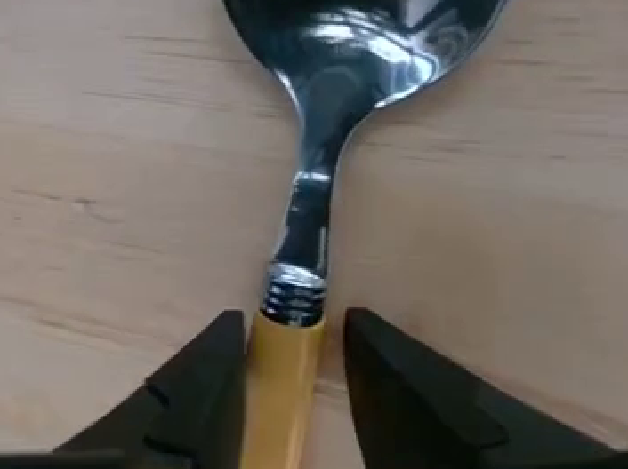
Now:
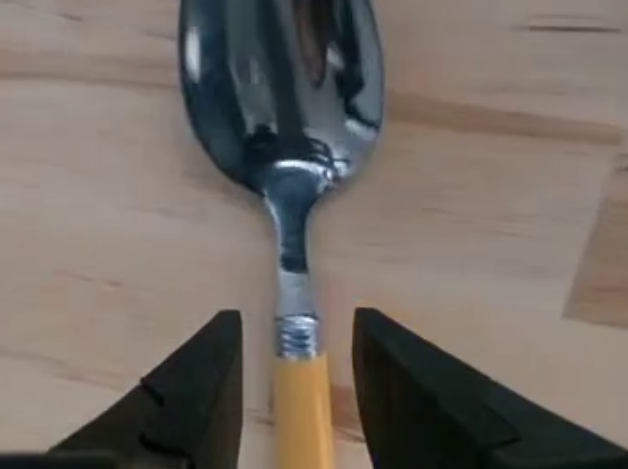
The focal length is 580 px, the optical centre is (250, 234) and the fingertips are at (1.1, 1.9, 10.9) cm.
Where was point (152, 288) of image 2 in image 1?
[132, 208]
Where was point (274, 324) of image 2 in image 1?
[268, 268]
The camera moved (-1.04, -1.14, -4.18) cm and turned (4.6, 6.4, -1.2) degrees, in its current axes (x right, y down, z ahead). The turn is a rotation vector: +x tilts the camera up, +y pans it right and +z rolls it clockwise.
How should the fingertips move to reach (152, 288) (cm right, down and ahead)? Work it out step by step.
In image 1: (132, 208)
Lens distortion: small
Corrected for the turn = (132, 208) rotated by (-4.6, -6.4, 1.2) degrees = (63, 251)
Parallax in x = 63 - 152 = -89 px
Pixels from centre = 63 - 250 = -187 px
Depth = (focal length * move right - pixels from centre * move ahead) / parallax = (580 * (-1.04) - (-187) * (-4.18)) / (-89) = (-603.2 - 781.66) / (-89) = -1384.86 / (-89) = 15.6 cm
Right of the camera = (x - centre x) * depth / focal length = (152 - 250) * 15.6 / 580 = -2.6 cm
Down from the camera = (y - centre y) * depth / focal length = (288 - 234) * 15.6 / 580 = 1.5 cm
Offset = (right, down, depth) - fingertips = (-2.6, 1.5, 15.6) - (1.1, 1.9, 10.9) = (-3.7, -0.4, 4.7) cm
If I closed now, would that point be between the fingertips? no
